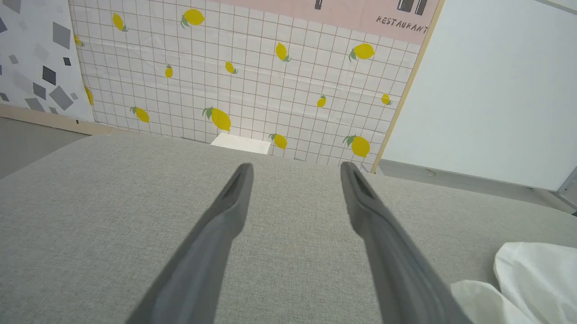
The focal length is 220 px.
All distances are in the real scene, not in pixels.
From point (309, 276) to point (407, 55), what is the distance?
32.05 inches

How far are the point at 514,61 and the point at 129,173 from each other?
1.400m

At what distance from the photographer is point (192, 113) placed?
0.912 meters

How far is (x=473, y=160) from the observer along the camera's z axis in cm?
112.9

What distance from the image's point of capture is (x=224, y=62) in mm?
806

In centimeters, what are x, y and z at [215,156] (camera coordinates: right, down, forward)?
(-12.5, 0.5, 38.3)

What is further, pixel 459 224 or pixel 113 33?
pixel 113 33

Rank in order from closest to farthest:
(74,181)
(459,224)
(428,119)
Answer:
(74,181)
(459,224)
(428,119)

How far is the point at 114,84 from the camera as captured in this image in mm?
872

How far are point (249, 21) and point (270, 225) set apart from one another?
2.373 ft

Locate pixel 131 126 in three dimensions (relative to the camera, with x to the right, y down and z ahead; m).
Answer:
(-0.684, -0.121, 0.949)

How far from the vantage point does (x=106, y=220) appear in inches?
9.15

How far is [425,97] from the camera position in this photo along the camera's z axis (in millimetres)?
998

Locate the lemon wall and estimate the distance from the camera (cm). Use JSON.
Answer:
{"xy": [252, 90], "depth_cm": 85.0}

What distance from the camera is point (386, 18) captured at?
710mm

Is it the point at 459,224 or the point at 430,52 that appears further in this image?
the point at 430,52

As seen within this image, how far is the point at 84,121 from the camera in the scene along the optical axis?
3.167 feet

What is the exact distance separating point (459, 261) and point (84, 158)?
540 millimetres
